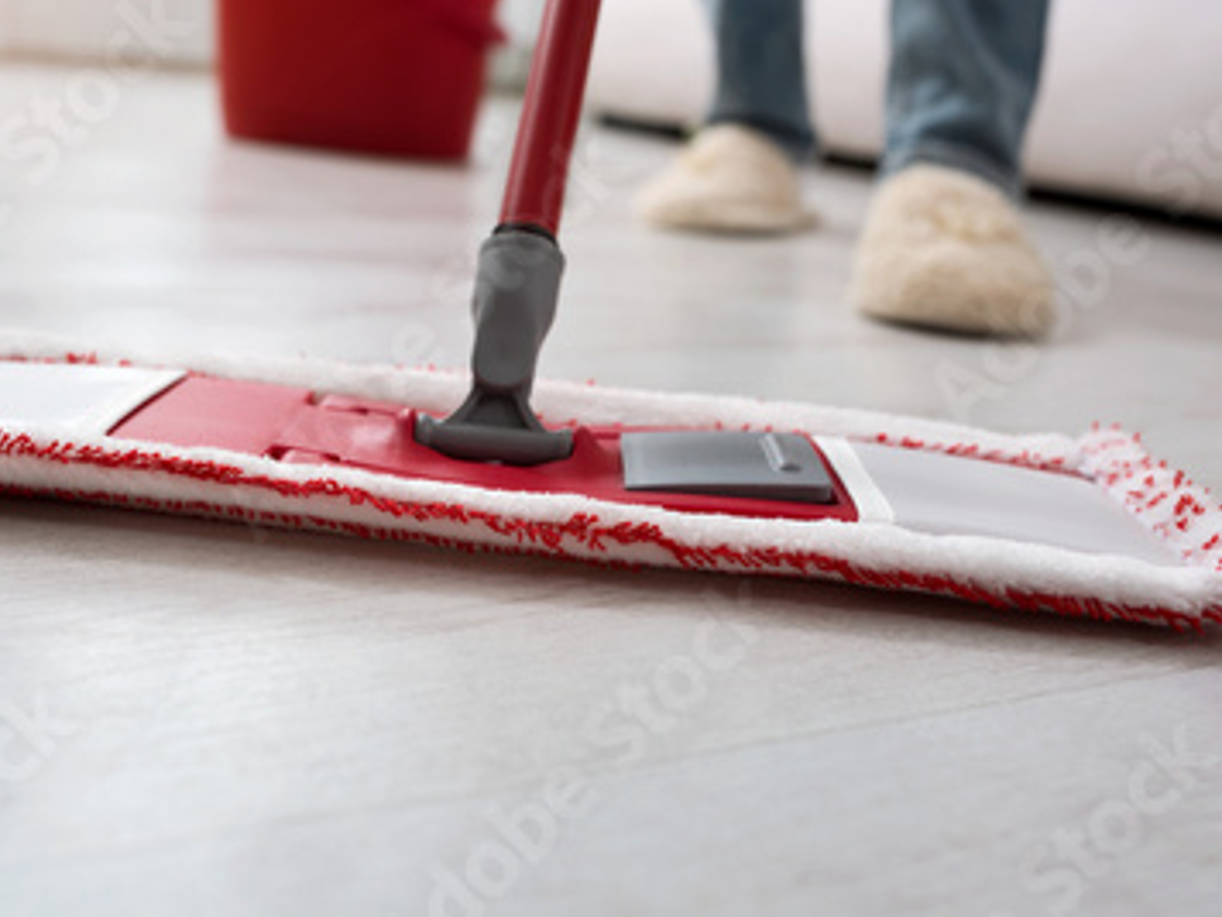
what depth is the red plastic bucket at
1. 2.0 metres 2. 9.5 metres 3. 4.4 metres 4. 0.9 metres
1

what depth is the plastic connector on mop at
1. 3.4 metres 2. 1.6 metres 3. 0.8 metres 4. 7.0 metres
3

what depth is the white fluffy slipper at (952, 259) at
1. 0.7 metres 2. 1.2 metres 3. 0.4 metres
2

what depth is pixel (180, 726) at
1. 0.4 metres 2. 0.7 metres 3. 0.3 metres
2

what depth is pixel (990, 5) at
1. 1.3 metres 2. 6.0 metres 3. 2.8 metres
1

